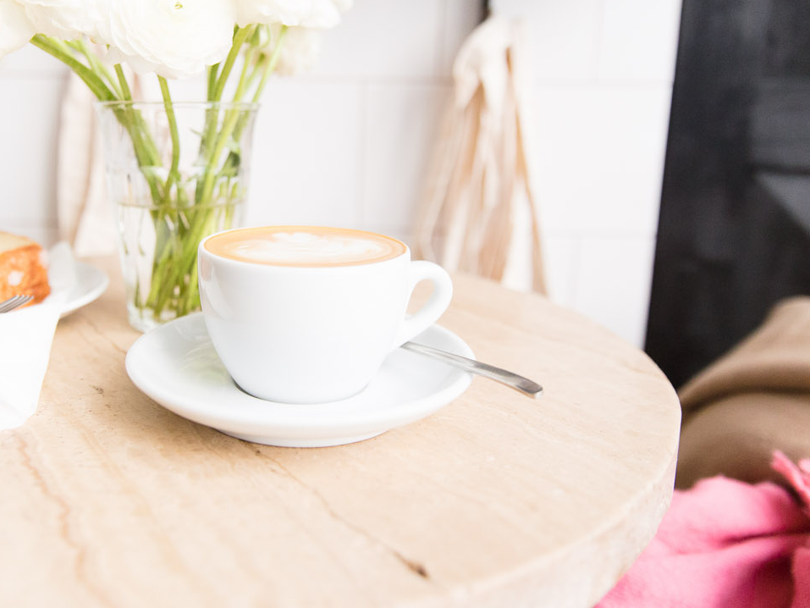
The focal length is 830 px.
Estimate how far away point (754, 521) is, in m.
0.477
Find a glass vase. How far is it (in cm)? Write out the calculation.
Position in the image: (173, 195)
Opposite edges: (147, 330), (187, 102)
Apparent size = √((187 − 147)² + (330 − 102)²) = 231 px
Real size ≈ 13.3 cm
Depth = focal length × real size / apparent size = 830 × 13.3 / 231 = 47.8 cm
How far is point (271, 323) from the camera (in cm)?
34.4
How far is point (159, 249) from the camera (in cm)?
47.9
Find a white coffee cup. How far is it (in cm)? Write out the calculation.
Position in the image: (311, 307)
Opposite edges: (202, 310), (449, 301)
Apparent size = √((449 − 202)² + (310 − 301)²) = 247 px
Real size ≈ 10.4 cm
Depth = focal length × real size / apparent size = 830 × 10.4 / 247 = 34.9 cm
